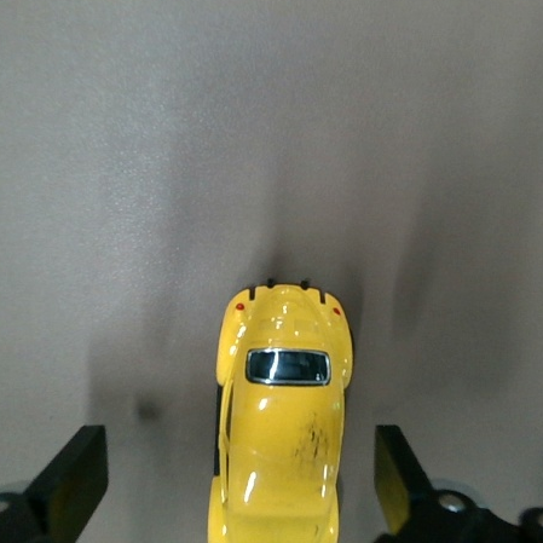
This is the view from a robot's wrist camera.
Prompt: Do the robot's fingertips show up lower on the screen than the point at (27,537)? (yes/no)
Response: No.

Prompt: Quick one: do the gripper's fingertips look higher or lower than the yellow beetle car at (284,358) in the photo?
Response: Lower.

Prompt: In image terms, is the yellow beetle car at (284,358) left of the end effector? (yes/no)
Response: No.

